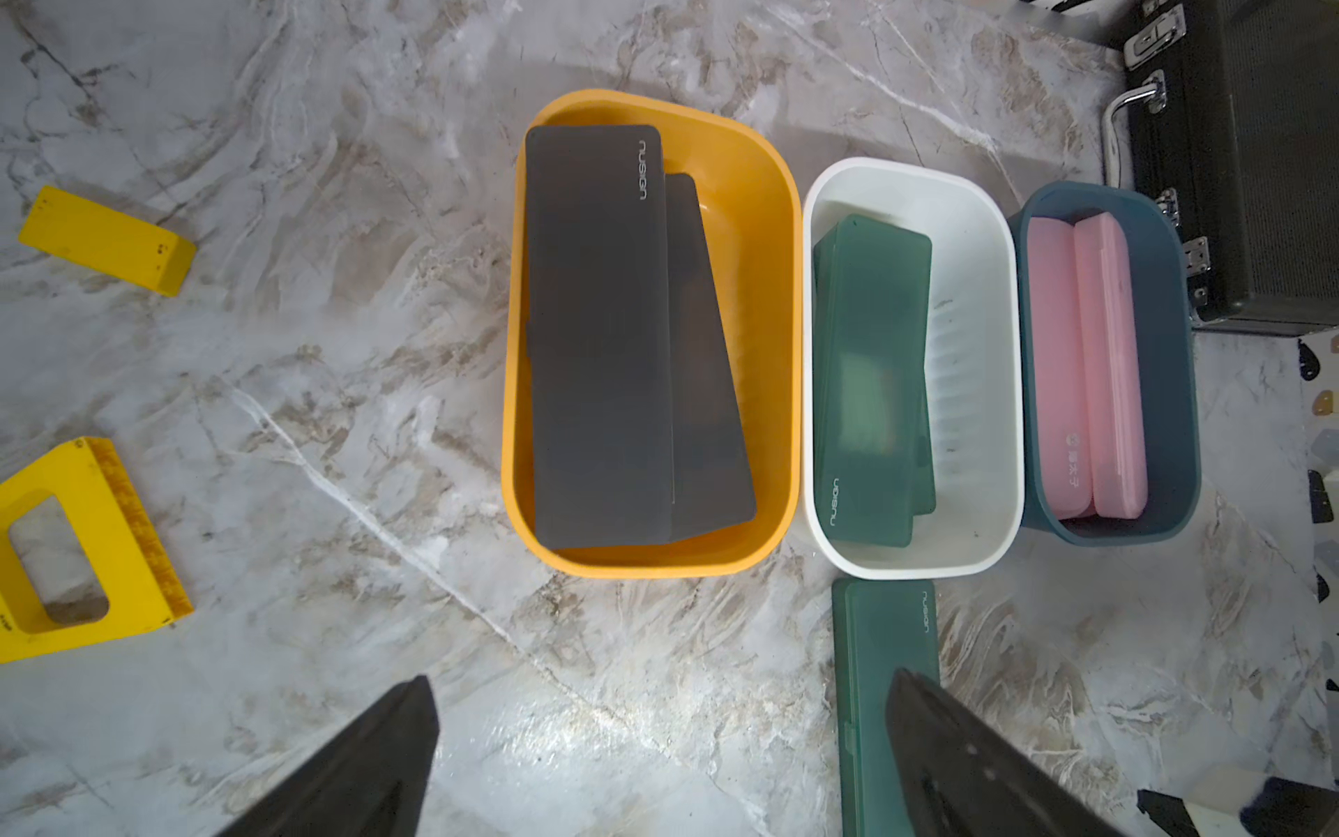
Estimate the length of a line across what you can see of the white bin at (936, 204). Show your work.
True size ~ 24.2 cm
Opposite edges: (912, 166), (912, 578)
Size in pixels = 578 - 166 = 412 px
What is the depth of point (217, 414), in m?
0.257
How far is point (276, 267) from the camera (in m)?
0.268
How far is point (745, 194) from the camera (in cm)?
30.6
